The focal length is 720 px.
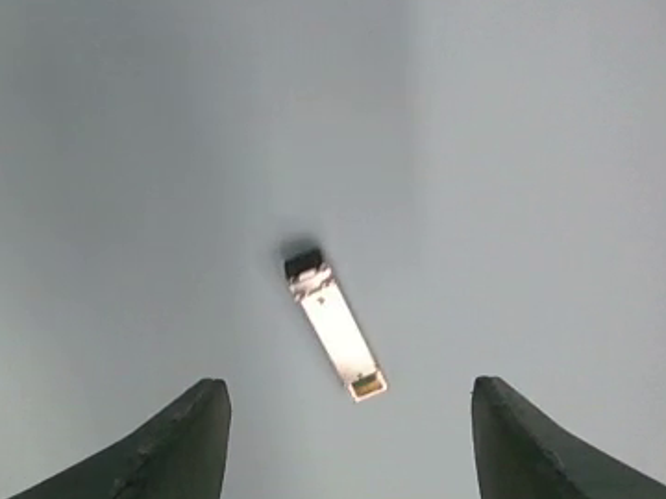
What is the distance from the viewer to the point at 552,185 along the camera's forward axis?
0.733ft

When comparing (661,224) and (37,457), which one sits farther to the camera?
(37,457)

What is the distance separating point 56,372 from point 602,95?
0.194 metres

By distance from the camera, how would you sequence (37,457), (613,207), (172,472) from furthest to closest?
(37,457) > (613,207) > (172,472)

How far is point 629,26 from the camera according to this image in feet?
0.681

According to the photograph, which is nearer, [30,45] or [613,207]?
[30,45]

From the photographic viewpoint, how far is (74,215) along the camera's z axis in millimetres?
222

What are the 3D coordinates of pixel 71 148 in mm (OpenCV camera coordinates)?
(-76, -29, 214)

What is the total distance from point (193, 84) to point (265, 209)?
0.137 ft

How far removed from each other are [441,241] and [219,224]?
69mm

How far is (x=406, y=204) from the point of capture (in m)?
0.224

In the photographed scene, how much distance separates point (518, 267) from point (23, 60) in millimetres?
159

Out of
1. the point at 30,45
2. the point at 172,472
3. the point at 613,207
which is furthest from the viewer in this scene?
the point at 613,207

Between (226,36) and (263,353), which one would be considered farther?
(263,353)

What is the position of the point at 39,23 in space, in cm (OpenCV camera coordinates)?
(-7.9, -6.1, 20.2)

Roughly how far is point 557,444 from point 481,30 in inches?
5.47

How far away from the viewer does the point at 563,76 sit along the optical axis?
0.695ft

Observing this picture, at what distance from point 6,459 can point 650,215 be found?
0.765 ft

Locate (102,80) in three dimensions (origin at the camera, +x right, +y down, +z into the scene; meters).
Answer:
(-0.064, -0.047, 0.208)

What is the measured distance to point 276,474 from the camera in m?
0.258

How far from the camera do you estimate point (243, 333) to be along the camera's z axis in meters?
0.238

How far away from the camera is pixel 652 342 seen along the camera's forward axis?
0.244m

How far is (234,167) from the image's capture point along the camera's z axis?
0.218 metres
